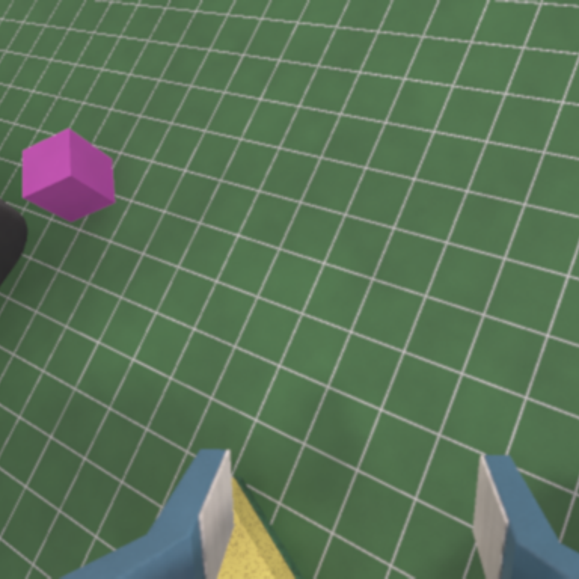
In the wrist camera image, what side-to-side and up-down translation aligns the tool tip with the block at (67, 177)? The move is 159 mm left and 67 mm up.
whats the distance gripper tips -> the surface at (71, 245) Around 260 mm, I'd say.
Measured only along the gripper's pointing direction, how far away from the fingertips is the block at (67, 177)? 173 mm from the fingertips.
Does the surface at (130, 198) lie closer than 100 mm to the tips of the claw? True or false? False
